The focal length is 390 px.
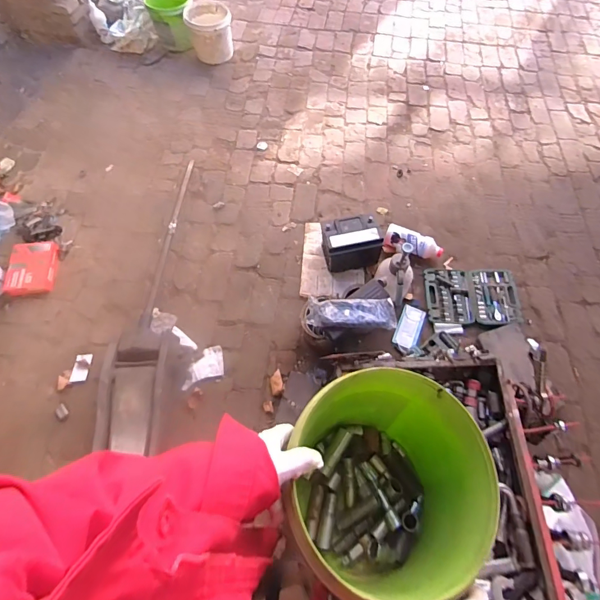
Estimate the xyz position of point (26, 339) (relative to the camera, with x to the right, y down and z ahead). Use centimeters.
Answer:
(-100.0, 12.3, 160.6)

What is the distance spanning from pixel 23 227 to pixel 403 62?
2.04 meters

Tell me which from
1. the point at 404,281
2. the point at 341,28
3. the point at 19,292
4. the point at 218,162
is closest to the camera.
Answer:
the point at 404,281

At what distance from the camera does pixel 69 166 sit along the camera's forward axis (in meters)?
1.92

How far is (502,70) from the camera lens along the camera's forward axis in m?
1.88

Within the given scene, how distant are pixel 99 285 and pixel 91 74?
1.30m

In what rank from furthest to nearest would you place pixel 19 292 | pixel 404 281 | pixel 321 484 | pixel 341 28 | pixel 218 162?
pixel 341 28
pixel 218 162
pixel 19 292
pixel 404 281
pixel 321 484

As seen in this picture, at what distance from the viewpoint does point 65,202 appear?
185.9 centimetres

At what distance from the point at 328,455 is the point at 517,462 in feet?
1.25

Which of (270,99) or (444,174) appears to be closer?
(444,174)

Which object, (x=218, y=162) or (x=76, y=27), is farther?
(x=76, y=27)

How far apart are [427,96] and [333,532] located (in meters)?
2.00

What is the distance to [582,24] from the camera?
192.2cm

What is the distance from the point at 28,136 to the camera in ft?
6.51

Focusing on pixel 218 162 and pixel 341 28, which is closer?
pixel 218 162

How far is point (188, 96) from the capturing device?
204.2 cm

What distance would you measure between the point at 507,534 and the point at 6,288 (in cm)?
181.4

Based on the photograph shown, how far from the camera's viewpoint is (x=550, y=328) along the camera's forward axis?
4.967ft

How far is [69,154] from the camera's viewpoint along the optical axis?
6.373ft

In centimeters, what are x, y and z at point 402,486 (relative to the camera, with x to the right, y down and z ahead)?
(18.8, 32.3, 73.7)

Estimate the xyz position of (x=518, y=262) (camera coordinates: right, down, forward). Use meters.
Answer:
(0.909, -0.160, 1.538)

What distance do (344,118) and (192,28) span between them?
3.077 ft

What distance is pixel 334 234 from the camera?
154.2 centimetres
